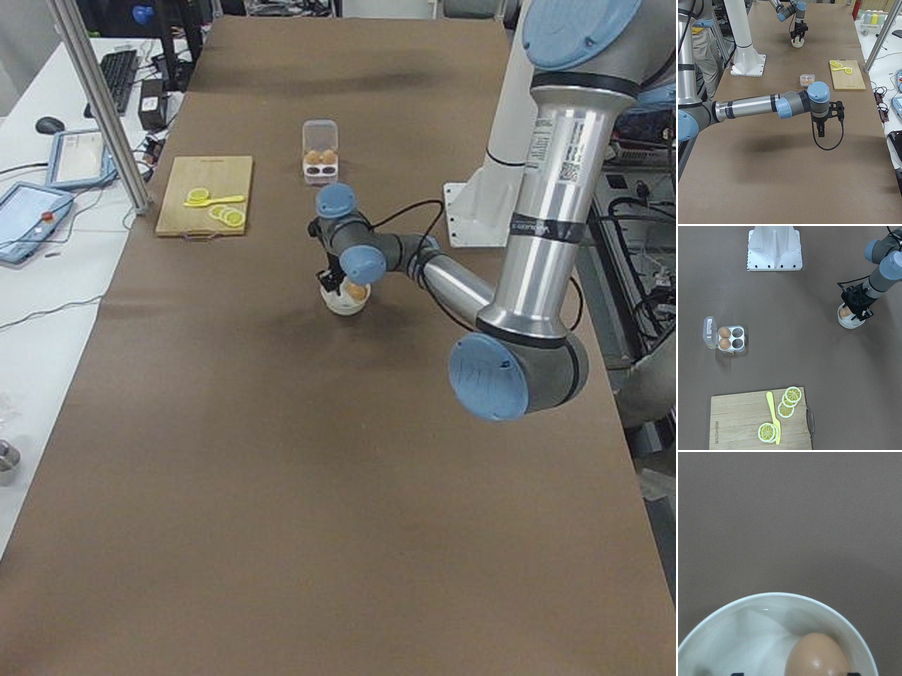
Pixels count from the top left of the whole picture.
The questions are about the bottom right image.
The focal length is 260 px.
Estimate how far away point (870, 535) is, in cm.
20.5
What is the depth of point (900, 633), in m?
0.202
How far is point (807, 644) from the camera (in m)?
0.162
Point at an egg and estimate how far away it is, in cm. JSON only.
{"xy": [815, 656], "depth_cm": 15.5}
